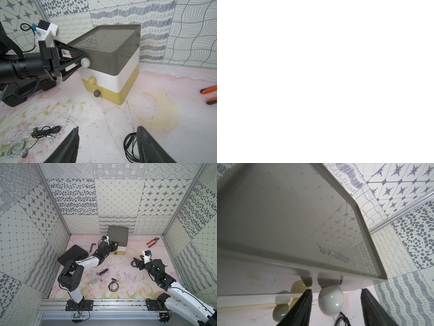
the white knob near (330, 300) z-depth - 9 cm.
